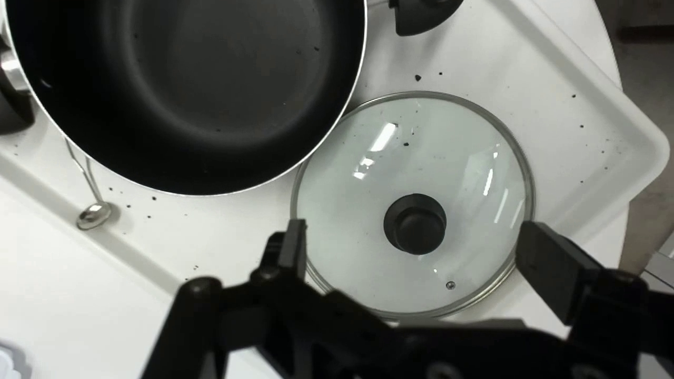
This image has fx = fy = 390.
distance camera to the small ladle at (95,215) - 41.2cm
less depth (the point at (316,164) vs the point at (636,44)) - the point at (316,164)
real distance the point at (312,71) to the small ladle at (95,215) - 27.6cm
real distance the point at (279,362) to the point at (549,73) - 37.8cm
